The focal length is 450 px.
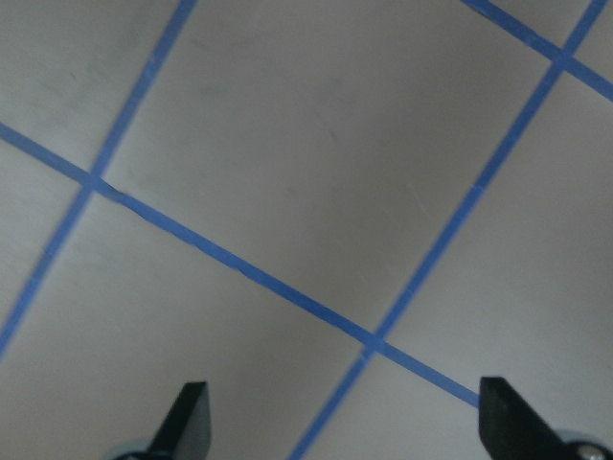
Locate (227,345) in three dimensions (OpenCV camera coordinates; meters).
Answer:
(-0.061, 0.087, 0.336)

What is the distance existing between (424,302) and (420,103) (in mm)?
144

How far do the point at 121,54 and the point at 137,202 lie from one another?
0.332 ft

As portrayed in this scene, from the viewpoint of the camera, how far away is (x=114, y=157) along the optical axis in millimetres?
313

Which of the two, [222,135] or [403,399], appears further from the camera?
[403,399]

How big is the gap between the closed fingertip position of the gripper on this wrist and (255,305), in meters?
0.179

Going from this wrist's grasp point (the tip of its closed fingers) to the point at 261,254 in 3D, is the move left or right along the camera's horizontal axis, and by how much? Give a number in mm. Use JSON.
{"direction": "left", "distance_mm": 46}

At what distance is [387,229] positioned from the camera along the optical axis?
12.73 inches

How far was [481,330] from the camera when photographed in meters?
0.336

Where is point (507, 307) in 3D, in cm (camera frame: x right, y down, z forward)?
(14.9, 5.8, 33.4)

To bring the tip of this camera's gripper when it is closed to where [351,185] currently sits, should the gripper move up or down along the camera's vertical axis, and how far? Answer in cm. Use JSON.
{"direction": "up", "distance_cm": 8.9}

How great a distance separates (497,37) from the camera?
0.303 meters

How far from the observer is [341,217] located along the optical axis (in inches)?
12.66

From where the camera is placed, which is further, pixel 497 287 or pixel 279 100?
pixel 497 287

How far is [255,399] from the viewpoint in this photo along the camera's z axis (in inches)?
13.50

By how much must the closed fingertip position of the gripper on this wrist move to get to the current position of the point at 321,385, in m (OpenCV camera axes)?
(-0.002, 0.062, 0.182)

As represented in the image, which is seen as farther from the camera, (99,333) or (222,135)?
(99,333)

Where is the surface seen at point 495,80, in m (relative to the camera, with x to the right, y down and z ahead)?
(0.129, -0.103, 0.308)

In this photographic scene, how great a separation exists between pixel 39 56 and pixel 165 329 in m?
0.209

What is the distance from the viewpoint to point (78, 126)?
0.309m

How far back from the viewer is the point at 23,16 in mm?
297

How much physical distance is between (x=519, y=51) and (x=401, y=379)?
25.1cm

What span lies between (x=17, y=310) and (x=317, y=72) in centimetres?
28.0

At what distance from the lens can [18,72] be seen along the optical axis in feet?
0.994

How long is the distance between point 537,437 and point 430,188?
0.226 m
